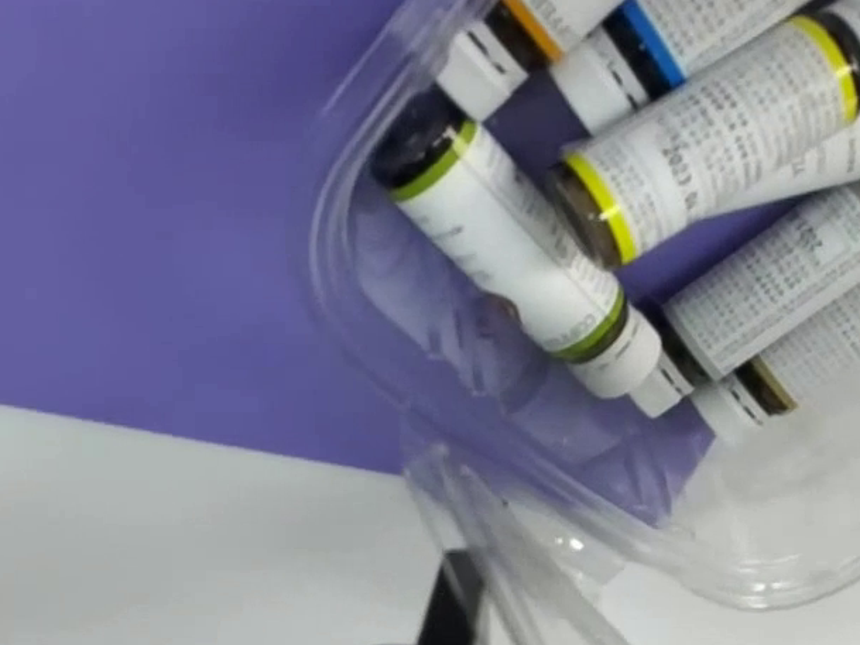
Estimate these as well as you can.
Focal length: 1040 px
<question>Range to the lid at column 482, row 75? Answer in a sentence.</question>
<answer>The lid at column 482, row 75 appears at a camera distance of 20.2cm.</answer>
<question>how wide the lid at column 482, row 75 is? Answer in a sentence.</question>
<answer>The breadth of the lid at column 482, row 75 is about 1.4cm.</answer>
